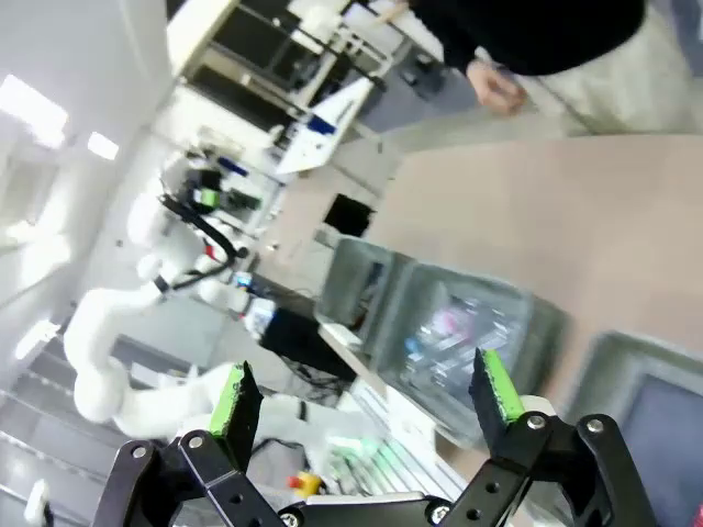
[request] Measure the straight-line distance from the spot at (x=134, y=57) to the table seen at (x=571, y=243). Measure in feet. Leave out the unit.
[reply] 13.2
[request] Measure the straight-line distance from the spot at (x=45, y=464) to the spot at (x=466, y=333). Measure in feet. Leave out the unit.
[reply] 12.7
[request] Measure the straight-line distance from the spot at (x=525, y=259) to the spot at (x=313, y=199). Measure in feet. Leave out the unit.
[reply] 5.6
